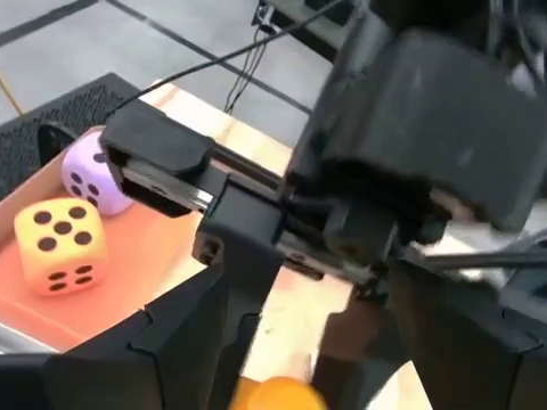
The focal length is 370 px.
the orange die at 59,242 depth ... 368 mm
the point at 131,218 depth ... 509 mm
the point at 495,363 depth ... 62 mm
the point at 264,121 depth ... 2078 mm
